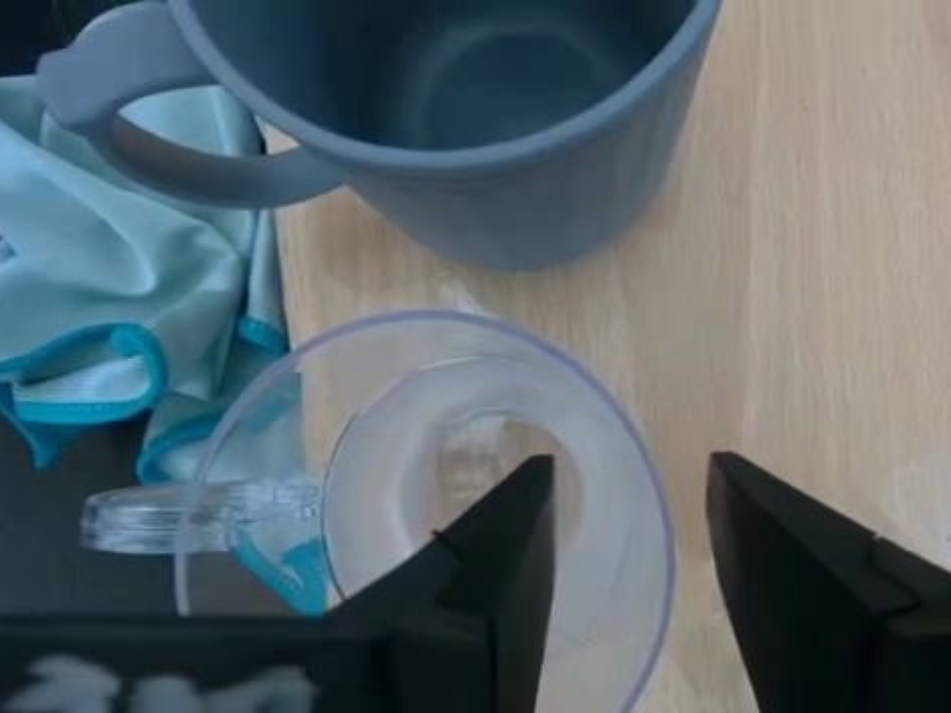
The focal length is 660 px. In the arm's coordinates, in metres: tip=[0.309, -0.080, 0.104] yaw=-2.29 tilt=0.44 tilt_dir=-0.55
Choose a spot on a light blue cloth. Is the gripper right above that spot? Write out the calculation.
Light blue cloth: at (92, 264)
Spot straight below the gripper: (627, 454)
Offset right in the image ≈ -0.163 m
Offset up in the image ≈ 0.057 m
Image right, in the arm's axes = (cos(yaw), sin(yaw)) = (cos(-2.29), sin(-2.29)) = (-0.659, -0.752)
Image up, in the arm's axes = (-sin(yaw), cos(yaw)) = (0.752, -0.659)
Move = offset right × image right + offset up × image up = -0.163 × (-0.659, -0.752) + 0.057 × (0.752, -0.659) = (0.150, 0.085) m
Target = tip + move = (0.309, -0.080) + (0.150, 0.085) = (0.459, 0.005) m
Length of the move = √(0.150² + 0.085²) = 0.172 m
Lined up (within 0.02 m)? 0.172 ≥ 0.02, so no
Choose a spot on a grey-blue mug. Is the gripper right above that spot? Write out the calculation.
Grey-blue mug: at (456, 112)
Spot straight below the gripper: (627, 454)
Offset right in the image ≈ -0.046 m
Offset up in the image ≈ 0.093 m
Image right, in the arm's axes = (cos(yaw), sin(yaw)) = (cos(-2.29), sin(-2.29)) = (-0.659, -0.752)
Image up, in the arm's axes = (-sin(yaw), cos(yaw)) = (0.752, -0.659)
Move = offset right × image right + offset up × image up = -0.046 × (-0.659, -0.752) + 0.093 × (0.752, -0.659) = (0.100, -0.027) m
Target = tip + move = (0.309, -0.080) + (0.100, -0.027) = (0.409, -0.107) m
Length of the move = √(0.100² + (-0.027)²) = 0.104 m
Lined up (within 0.02 m)? 0.104 ≥ 0.02, so no
